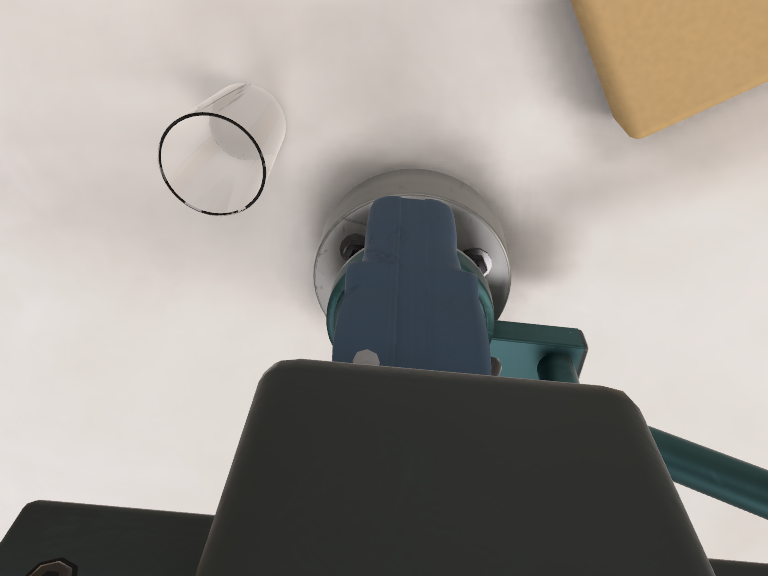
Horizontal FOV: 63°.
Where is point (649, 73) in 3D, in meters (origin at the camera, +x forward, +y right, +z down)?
(0.372, 0.159, -0.128)

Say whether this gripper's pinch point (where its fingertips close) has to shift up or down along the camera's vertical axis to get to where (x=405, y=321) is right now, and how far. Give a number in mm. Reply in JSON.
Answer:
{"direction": "down", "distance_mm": 23}

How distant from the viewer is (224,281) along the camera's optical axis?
52.7 centimetres

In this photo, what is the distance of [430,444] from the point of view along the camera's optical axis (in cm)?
4.4

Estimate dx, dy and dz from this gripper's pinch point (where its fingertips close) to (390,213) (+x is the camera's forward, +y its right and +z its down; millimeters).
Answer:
(-16, -5, -2)

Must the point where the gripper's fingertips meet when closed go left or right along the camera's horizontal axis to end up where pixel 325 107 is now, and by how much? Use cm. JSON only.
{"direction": "left", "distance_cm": 4.9}

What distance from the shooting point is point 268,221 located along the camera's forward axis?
49.5 centimetres

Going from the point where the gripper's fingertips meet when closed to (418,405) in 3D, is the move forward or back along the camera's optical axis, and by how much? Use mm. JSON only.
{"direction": "back", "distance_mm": 121}

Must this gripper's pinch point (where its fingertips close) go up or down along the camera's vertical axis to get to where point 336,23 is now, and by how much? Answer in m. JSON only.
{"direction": "up", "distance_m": 0.159}

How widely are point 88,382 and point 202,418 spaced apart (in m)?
0.113

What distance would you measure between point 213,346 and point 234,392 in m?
0.056

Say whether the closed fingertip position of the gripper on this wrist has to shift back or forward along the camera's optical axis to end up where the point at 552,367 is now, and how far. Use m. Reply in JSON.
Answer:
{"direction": "forward", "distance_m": 0.257}

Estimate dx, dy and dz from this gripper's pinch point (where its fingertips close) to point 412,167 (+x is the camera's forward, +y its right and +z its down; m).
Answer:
(0.296, 0.014, -0.073)

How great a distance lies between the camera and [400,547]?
3.6 centimetres

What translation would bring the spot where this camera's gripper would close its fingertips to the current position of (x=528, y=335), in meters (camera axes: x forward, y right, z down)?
(0.271, 0.095, 0.050)

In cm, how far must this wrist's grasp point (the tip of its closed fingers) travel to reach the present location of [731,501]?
29.1

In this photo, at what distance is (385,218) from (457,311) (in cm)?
4.1

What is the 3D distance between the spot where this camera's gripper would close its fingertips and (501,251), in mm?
288

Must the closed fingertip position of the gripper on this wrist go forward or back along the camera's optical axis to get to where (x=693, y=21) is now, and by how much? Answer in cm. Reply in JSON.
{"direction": "forward", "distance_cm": 18.8}

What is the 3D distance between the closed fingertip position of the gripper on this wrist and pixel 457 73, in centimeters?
29.3
